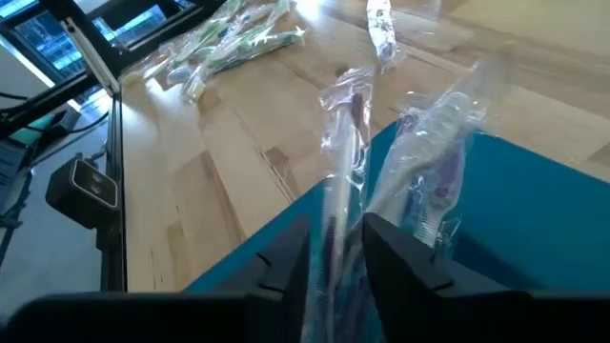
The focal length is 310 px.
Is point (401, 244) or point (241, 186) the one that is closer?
point (401, 244)

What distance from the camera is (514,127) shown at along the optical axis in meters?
0.20

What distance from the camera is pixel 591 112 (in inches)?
7.26

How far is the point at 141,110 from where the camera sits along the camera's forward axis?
0.43m

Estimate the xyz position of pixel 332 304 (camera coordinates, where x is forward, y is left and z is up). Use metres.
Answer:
(0.100, -0.007, -0.044)

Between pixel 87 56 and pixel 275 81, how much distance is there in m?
0.40

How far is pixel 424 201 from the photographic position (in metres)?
0.12

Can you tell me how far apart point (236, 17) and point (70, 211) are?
1.403 feet

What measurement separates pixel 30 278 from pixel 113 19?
1.70m

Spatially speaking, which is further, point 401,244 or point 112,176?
point 112,176

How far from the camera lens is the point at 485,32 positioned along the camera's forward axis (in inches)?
10.75

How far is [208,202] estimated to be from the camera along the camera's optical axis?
25.3 centimetres

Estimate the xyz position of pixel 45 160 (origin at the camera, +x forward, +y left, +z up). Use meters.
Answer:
(2.774, 2.424, 0.091)

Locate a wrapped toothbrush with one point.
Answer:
[346, 144]

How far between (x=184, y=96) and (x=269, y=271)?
391 mm

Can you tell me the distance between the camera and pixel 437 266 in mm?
66

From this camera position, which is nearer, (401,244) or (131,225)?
(401,244)

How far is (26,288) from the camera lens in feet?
5.47
